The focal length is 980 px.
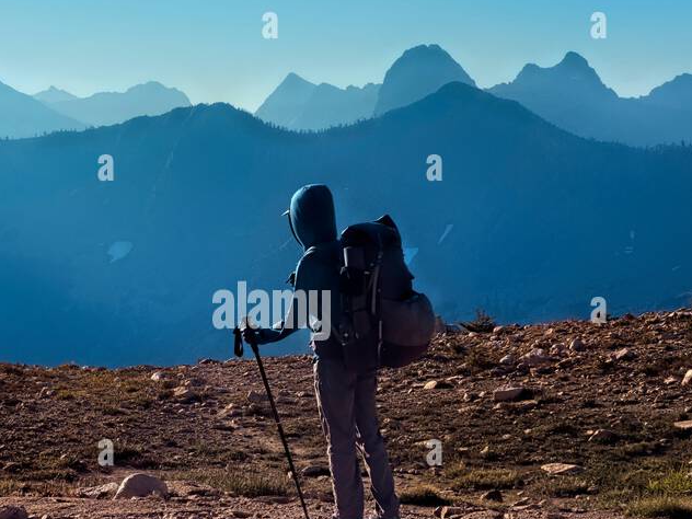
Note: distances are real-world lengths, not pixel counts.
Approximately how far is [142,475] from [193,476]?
1680mm

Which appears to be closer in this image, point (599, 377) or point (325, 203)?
point (325, 203)

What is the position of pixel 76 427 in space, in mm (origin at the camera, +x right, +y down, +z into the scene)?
(-5109, 3170, 17944)

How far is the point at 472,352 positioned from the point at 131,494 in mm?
13862

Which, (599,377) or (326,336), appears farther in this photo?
(599,377)

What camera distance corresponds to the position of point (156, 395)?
2126 centimetres

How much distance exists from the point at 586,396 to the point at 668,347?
13.4ft

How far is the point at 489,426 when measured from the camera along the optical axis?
17325mm

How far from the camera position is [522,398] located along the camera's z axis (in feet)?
62.5

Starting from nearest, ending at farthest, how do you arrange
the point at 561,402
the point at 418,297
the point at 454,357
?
1. the point at 418,297
2. the point at 561,402
3. the point at 454,357

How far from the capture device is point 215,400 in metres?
21.1

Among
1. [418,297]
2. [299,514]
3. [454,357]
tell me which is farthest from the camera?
[454,357]

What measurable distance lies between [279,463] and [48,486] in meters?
3.89

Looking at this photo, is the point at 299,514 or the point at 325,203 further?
the point at 299,514

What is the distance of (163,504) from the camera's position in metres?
11.5

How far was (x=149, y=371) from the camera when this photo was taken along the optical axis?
87.2 feet

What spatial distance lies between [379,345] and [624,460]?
8519 millimetres

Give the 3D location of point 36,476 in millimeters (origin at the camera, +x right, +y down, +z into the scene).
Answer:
(-4713, 3300, 14328)

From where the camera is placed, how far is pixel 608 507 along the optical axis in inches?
473

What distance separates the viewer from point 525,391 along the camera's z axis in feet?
63.1

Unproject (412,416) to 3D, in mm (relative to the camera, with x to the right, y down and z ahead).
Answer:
(1262, 3006, 18562)

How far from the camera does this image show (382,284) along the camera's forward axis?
7.44 m

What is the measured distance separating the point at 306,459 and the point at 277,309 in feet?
28.5
